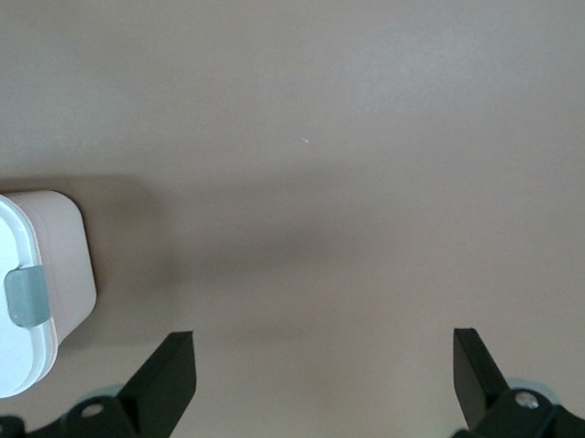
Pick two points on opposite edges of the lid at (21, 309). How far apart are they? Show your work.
True size ≈ 20.6 cm
Edge pixels: (21, 212), (21, 391)
Size in pixels = 391 − 212 = 179 px
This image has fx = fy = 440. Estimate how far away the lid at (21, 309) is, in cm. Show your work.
Depth = focal length × true size / size in pixels = 440 × 20.6 / 179 = 50.6 cm
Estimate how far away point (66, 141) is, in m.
0.610
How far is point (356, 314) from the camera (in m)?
0.646
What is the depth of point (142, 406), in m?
0.116
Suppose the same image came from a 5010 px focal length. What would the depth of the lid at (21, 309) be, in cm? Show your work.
Depth = focal length × true size / size in pixels = 5010 × 20.6 / 179 = 576.6 cm
